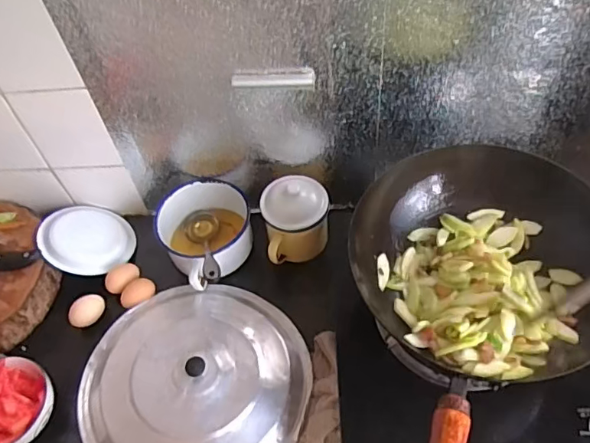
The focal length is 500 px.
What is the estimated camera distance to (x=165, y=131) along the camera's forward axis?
0.744 metres

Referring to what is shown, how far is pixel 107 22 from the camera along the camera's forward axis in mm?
598

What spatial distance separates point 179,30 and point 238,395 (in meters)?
0.465

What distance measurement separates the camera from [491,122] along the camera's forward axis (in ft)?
2.353

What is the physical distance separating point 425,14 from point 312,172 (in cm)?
29.8

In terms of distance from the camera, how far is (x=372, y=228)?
0.580 m

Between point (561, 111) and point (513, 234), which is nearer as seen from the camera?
point (513, 234)

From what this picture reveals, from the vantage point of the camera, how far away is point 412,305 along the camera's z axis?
59.1cm

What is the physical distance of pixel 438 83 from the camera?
0.671 metres

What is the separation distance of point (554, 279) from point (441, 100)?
275 mm

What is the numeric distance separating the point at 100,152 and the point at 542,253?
692mm

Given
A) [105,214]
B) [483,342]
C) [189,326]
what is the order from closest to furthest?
[483,342]
[189,326]
[105,214]

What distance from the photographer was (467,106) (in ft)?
2.286

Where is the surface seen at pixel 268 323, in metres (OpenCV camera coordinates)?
(-0.038, 0.151, 0.742)

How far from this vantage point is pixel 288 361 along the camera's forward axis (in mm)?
701

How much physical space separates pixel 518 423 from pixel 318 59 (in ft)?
1.862

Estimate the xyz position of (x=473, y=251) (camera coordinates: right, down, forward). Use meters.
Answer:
(0.210, 0.036, 0.592)

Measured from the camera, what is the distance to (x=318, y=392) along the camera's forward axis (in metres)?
0.674

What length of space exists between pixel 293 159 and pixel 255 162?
63 millimetres

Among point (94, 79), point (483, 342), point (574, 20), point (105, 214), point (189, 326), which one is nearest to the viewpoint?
point (483, 342)

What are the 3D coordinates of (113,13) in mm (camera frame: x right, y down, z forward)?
(-212, -243, 587)

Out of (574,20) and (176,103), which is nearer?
(574,20)

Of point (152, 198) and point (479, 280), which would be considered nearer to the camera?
point (479, 280)
